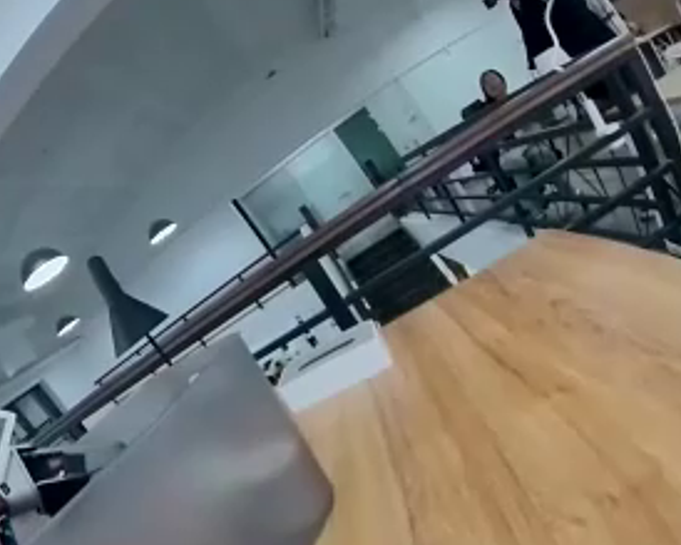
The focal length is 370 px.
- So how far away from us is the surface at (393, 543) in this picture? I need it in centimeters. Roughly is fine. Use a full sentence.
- The surface at (393, 543) lies at roughly 31 cm from the camera.
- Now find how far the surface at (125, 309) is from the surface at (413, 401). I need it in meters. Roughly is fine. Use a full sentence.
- The distance from the surface at (413, 401) to the surface at (125, 309) is 0.55 m.
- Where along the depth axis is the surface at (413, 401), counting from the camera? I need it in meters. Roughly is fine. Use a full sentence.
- The distance between the lens and the surface at (413, 401) is 0.53 m.
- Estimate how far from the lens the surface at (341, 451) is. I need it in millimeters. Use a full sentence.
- Relative to the camera, the surface at (341, 451) sits at a depth of 498 mm.
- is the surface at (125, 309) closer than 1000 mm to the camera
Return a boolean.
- True
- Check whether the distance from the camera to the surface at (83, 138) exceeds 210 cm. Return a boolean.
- True
